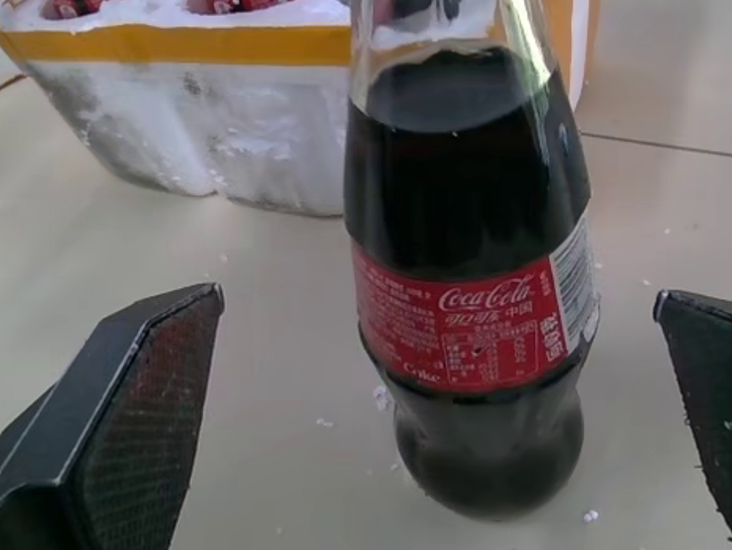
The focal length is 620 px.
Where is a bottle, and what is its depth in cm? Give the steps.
Pixel: (471, 259)
Endpoints: (345, 212), (590, 194)
Size in pixels = √((590 − 345)² + (212 − 194)²) = 246 px
Physical size ≈ 4.9 cm
Distance from the camera = focal length × physical size / size in pixels = 620 × 4.9 / 246 = 12.3 cm
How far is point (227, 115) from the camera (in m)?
0.260
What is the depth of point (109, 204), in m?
0.344
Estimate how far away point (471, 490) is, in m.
0.179
